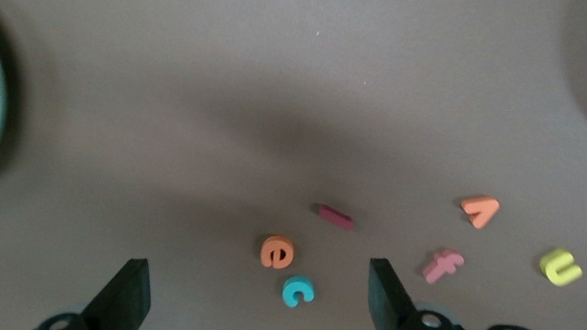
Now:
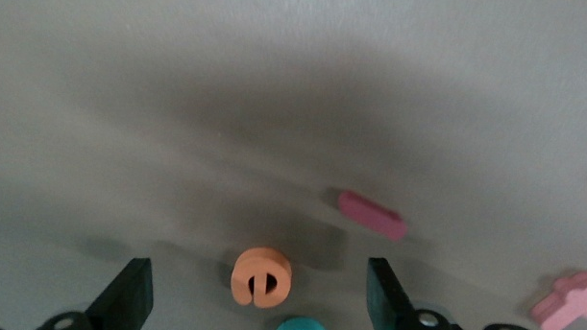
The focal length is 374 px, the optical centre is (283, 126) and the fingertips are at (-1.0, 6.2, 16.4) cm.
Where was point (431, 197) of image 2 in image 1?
[367, 209]
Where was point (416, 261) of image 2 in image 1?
[360, 244]
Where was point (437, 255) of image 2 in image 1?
[371, 241]
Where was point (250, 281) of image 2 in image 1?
[271, 253]
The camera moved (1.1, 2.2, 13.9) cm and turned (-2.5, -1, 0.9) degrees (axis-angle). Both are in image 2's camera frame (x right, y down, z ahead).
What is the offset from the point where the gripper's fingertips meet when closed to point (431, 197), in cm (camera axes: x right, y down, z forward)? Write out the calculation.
In image 1: (367, 209)
Lens distortion: small
Corrected for the turn = (367, 209) rotated by (2.5, 1, -0.9) degrees = (374, 191)
Shift in x = 374 − 431 = -57 px
Pixels from centre = 374 − 283 = 91 px
Depth = (focal length × move right − pixels from centre × move ahead) ÷ shift = (374 × 1.1 − 91 × 13.9) ÷ (-57) = (411.4 − 1264.9) ÷ (-57) = -853.5 ÷ (-57) = 15.0 cm
Right of the camera = (x − centre x) × depth ÷ focal length = (431 − 283) × 15.0 ÷ 374 = 5.9 cm
Down from the camera = (y − centre y) × depth ÷ focal length = (197 − 126) × 15.0 ÷ 374 = 2.8 cm
Offset = (right, down, depth) − fingertips = (5.9, 2.8, 15.0) − (-1.0, 6.2, 16.4) = (6.9, -3.4, -1.4) cm
Is that point where the fingertips would close? no
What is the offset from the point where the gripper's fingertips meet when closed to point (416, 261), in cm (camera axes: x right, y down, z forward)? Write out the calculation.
In image 1: (360, 244)
Lens distortion: small
Corrected for the turn = (360, 244) rotated by (2.5, 1, -0.9) degrees = (368, 225)
Shift in x = 368 − 416 = -48 px
Pixels from centre = 368 − 283 = 85 px
Depth = (focal length × move right − pixels from centre × move ahead) ÷ shift = (374 × 1.1 − 85 × 13.9) ÷ (-48) = (411.4 − 1181.5) ÷ (-48) = -770.1 ÷ (-48) = 16.0 cm
Right of the camera = (x − centre x) × depth ÷ focal length = (416 − 283) × 16.0 ÷ 374 = 5.7 cm
Down from the camera = (y − centre y) × depth ÷ focal length = (261 − 126) × 16.0 ÷ 374 = 5.8 cm
Offset = (right, down, depth) − fingertips = (5.7, 5.8, 16.0) − (-1.0, 6.2, 16.4) = (6.7, -0.4, -0.4) cm
Is that point where the fingertips would close? no
